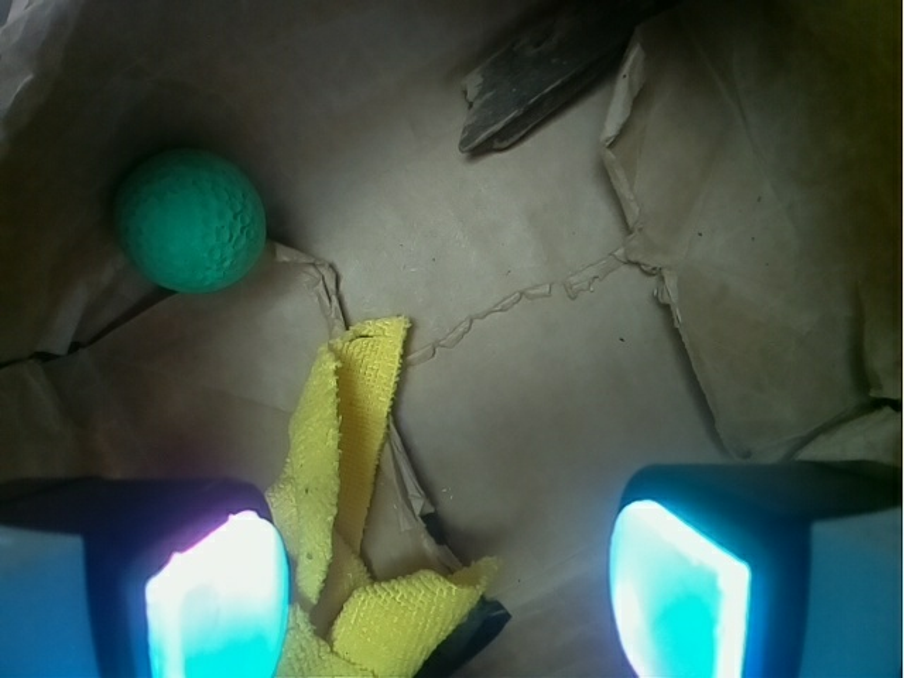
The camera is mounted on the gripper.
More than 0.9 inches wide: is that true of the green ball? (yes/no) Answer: yes
